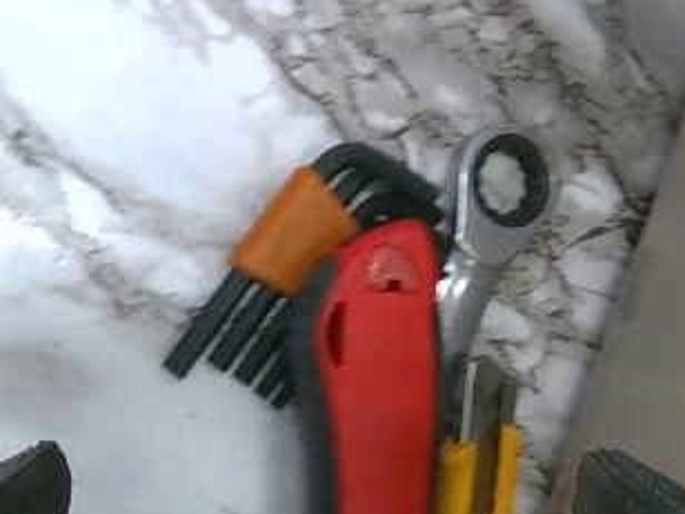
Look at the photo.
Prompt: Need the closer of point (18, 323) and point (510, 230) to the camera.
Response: point (18, 323)

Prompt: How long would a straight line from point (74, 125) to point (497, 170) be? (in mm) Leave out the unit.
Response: 117

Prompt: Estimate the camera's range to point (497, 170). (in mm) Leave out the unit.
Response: 258

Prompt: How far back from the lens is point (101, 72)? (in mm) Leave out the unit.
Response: 222

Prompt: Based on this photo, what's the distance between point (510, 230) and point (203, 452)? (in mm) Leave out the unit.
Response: 106

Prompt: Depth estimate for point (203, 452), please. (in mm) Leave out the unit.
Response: 226

